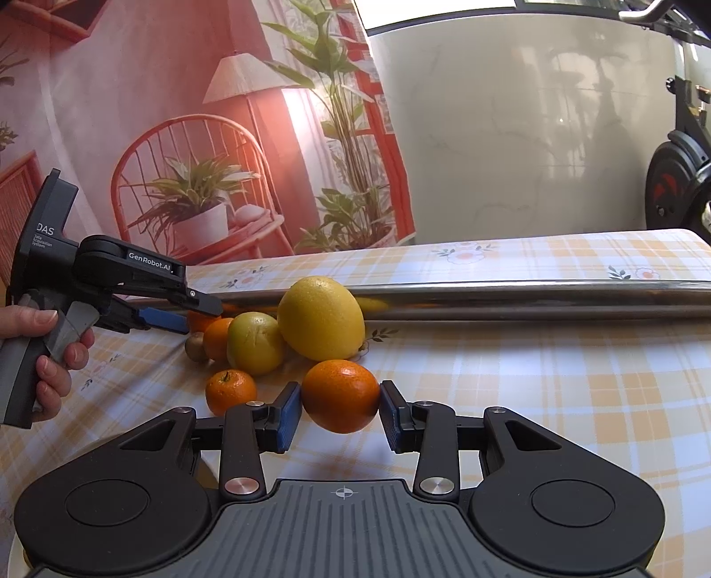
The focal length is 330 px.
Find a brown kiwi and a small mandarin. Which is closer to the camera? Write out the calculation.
Brown kiwi: pixel (196, 346), depth ≈ 26.6 cm
Small mandarin: pixel (230, 391), depth ≈ 19.7 cm
Comparison: 19.7 < 26.6
Answer: small mandarin
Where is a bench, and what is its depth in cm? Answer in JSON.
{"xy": [556, 400], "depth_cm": 14.5}
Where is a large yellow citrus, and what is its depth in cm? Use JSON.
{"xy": [321, 318], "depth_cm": 20.5}
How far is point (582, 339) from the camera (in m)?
0.171
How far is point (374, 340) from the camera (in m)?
0.239
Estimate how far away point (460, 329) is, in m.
0.220
